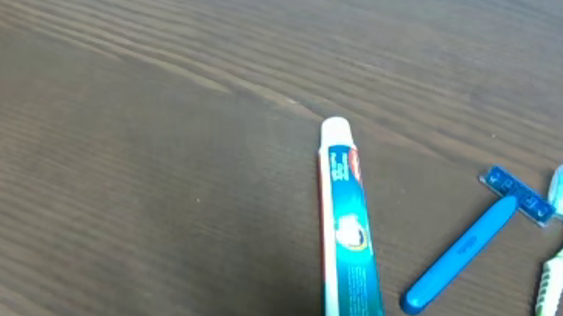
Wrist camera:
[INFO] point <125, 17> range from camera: 35.4 centimetres
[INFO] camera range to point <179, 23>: 35.9 centimetres
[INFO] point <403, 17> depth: 41.4 centimetres
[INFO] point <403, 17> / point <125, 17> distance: 21.7 centimetres
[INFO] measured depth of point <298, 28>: 38.0 centimetres
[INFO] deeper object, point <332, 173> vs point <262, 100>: point <262, 100>
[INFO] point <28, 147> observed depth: 26.3 centimetres
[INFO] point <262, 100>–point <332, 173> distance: 8.0 centimetres
